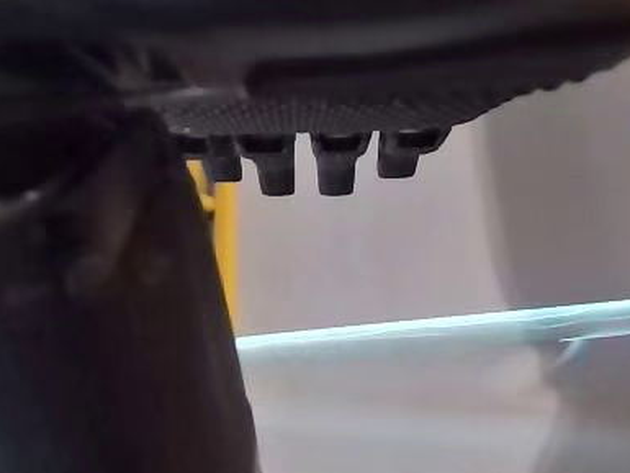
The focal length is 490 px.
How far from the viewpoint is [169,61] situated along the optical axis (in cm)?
6.5

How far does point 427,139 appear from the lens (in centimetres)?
12.5

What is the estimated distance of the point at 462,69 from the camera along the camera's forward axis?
0.08 m

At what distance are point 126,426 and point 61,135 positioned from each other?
31 millimetres

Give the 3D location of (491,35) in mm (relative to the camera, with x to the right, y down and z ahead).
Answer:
(27, -31, 81)

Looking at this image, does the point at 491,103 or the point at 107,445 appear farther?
the point at 491,103

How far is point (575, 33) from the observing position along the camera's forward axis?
0.07 meters

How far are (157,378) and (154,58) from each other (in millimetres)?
41

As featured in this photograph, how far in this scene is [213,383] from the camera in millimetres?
60

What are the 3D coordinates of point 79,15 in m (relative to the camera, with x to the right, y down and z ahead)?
(-0.030, -0.028, 0.061)

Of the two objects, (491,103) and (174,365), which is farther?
(491,103)

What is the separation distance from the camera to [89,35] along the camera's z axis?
0.200ft

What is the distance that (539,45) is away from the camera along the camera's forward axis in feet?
0.25

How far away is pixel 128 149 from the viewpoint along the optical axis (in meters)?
0.05

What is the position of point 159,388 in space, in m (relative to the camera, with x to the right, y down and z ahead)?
(-0.017, 0.017, 0.053)

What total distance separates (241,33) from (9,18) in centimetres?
2.9

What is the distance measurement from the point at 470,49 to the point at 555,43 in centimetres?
1.2

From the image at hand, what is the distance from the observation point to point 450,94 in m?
0.09

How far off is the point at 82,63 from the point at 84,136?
0.02m

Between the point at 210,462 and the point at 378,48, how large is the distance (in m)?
0.06
